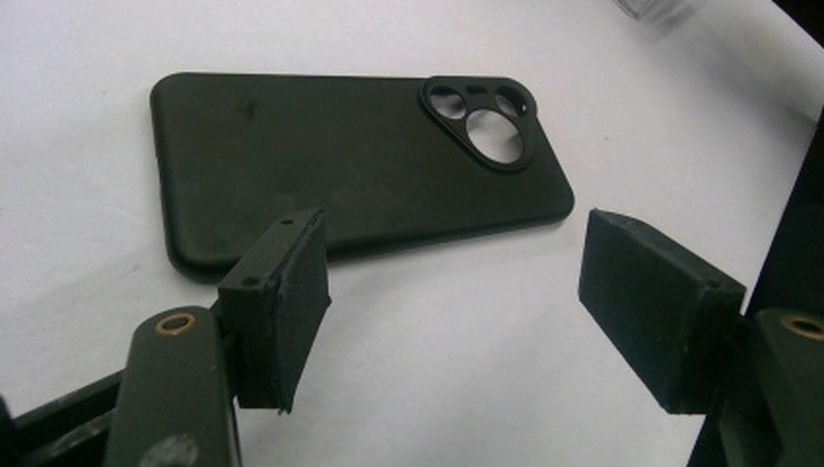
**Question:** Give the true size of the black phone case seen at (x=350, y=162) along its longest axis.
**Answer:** 6.3 in

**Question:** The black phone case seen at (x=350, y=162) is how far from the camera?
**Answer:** 6.2 in

